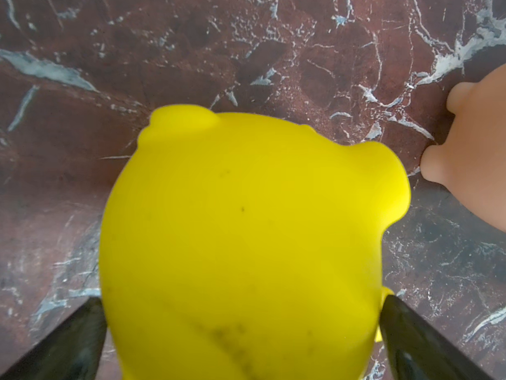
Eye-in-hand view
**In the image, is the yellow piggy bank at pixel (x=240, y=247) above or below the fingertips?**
Above.

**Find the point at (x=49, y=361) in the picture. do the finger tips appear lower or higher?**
Higher.

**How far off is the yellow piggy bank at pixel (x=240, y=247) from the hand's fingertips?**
About 3.6 centimeters.

